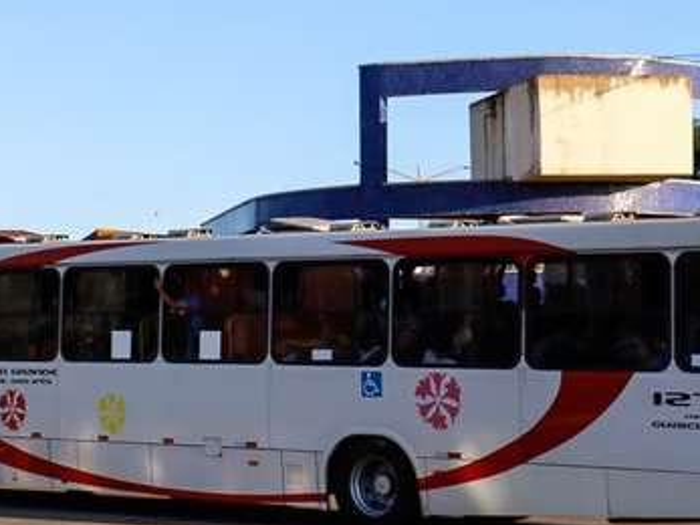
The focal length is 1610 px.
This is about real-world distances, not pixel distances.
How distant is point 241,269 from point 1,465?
425 centimetres

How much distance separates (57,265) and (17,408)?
177 cm

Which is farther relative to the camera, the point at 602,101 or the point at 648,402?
the point at 602,101

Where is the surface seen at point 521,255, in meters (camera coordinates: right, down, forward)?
(1.58, -0.07, 14.92)

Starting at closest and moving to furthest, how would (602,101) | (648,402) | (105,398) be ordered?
(648,402)
(105,398)
(602,101)

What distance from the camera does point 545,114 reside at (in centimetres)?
2896

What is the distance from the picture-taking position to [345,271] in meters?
16.1

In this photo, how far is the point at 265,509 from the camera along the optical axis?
18.7m

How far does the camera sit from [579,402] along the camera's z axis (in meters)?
14.5

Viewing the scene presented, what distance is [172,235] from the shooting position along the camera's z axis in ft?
58.5

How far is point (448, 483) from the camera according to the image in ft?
50.2

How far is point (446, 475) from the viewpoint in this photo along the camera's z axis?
15.3 metres

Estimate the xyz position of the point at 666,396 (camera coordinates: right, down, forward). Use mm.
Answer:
(2720, 1152, 13988)

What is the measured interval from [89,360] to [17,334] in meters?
1.19

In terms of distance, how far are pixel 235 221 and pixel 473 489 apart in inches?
991

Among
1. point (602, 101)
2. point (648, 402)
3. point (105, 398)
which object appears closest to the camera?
point (648, 402)

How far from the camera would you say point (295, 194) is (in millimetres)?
32621

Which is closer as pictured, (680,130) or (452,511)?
(452,511)

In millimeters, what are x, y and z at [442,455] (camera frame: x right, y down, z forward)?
(876, 1822, 15338)

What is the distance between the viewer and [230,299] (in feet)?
55.3

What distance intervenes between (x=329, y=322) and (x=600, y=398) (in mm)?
3078

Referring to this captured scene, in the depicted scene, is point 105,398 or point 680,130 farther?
point 680,130

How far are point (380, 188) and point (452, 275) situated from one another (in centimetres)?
1541
